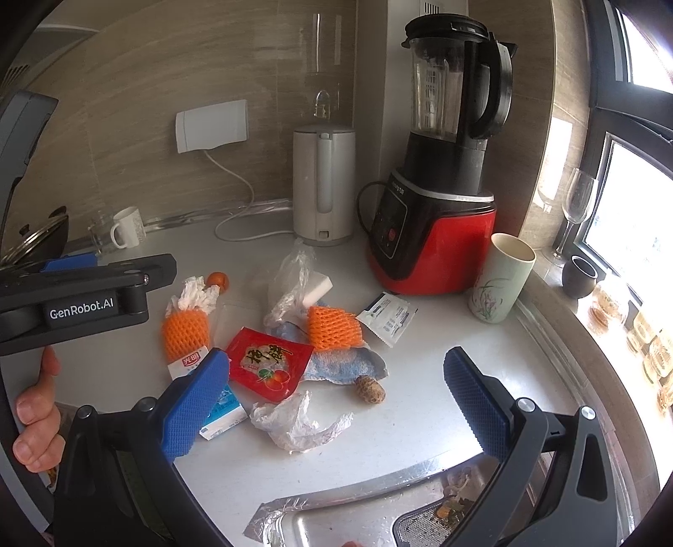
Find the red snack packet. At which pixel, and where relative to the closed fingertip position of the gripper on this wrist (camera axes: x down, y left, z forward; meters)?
(269, 364), offset (0.076, 0.085, 0.184)

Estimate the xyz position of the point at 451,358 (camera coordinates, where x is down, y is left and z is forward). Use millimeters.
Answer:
(37, -52, 104)

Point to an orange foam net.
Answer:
(335, 328)

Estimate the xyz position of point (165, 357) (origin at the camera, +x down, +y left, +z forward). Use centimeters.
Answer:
(12.6, 26.4, 32.6)

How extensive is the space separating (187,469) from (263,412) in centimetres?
12.9

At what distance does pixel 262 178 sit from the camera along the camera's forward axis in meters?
0.67

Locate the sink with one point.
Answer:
[337, 522]

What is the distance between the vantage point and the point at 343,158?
465 mm

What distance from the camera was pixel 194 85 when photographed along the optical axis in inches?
17.85

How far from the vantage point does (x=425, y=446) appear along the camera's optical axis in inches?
9.69

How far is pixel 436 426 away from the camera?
0.27m

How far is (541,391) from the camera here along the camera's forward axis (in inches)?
10.94

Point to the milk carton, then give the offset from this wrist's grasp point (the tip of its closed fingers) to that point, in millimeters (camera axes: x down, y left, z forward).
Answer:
(219,415), offset (114, 127, 104)

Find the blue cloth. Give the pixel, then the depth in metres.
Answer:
(345, 364), 0.340 metres

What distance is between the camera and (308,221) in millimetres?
548

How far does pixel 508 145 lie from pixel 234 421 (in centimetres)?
62.2

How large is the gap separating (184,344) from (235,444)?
15.7 cm

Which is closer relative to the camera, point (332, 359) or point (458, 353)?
point (458, 353)

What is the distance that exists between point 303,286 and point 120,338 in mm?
359

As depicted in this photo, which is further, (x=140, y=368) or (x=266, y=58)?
(x=266, y=58)

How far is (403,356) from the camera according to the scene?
0.35 metres

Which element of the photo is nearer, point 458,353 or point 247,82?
point 458,353
